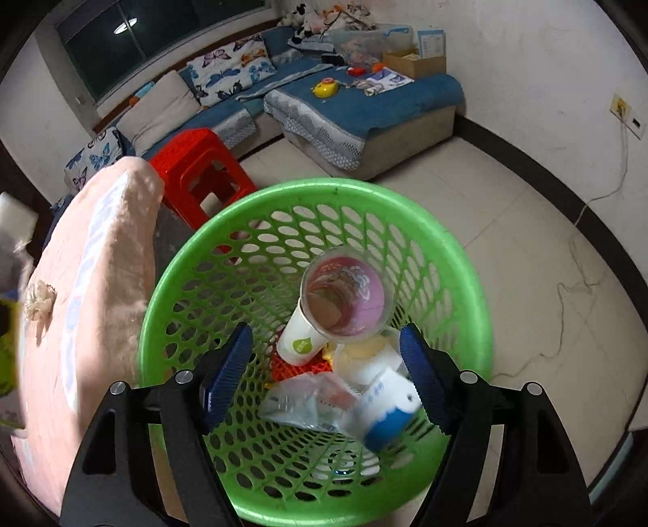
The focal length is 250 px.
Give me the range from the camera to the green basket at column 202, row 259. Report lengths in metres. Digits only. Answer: 0.226
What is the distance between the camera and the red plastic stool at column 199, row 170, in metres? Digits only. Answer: 0.756
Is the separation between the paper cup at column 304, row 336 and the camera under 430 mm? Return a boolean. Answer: True
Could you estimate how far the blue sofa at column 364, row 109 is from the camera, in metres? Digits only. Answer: 0.819
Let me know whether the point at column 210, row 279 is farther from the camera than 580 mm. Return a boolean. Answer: False
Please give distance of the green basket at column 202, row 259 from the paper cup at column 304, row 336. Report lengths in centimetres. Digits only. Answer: 15.1
